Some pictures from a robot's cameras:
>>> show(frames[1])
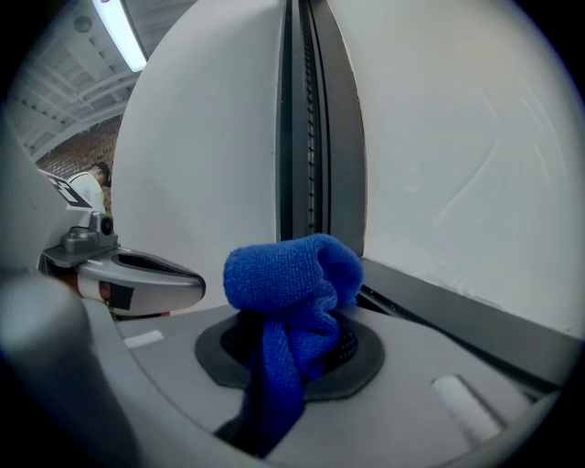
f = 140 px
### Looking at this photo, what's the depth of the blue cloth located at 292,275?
Depth: 0.063 metres.

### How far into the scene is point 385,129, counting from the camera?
It's 0.114 metres away.

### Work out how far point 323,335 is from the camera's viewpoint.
Point 323,335 sits about 0.066 metres away.

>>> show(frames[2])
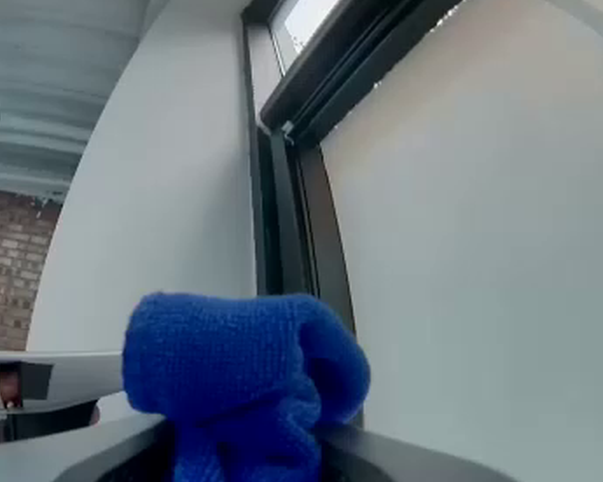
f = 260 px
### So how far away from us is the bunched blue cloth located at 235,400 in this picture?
0.061 metres, roughly.

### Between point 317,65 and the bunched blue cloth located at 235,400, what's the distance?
They're about 0.432 metres apart.

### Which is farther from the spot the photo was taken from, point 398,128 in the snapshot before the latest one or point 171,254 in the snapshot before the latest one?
Point 171,254 in the snapshot before the latest one.

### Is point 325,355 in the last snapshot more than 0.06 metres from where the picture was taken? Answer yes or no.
Yes

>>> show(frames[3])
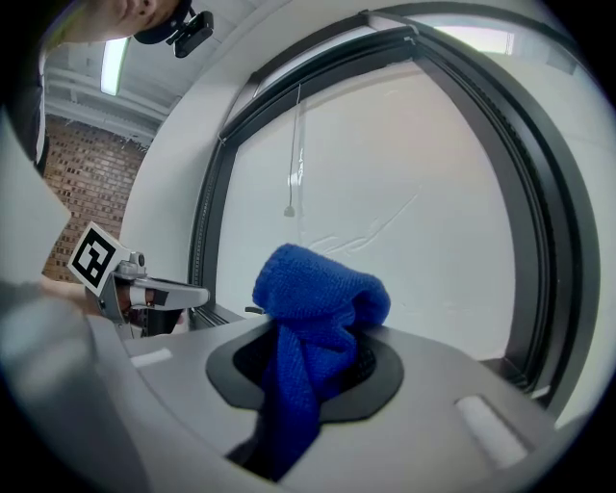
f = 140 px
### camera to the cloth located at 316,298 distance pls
Somewhere near 0.069 metres.

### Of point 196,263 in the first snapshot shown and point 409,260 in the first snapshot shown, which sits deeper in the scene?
Point 196,263 in the first snapshot shown sits farther back.

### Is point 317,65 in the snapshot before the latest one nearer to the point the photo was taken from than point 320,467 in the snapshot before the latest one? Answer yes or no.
No

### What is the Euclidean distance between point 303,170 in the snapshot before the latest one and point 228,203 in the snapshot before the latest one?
Somewhere around 0.127 metres.

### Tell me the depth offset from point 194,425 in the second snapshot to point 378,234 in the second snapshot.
Close to 0.277 metres.

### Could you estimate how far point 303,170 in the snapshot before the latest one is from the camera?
Roughly 0.404 metres.

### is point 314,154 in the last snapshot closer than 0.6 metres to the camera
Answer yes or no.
Yes

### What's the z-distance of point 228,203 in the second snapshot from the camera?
Looks like 0.409 metres.

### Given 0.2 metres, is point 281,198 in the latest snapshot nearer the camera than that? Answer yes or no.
No

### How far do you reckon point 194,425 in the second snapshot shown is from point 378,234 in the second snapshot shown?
approx 0.312 metres

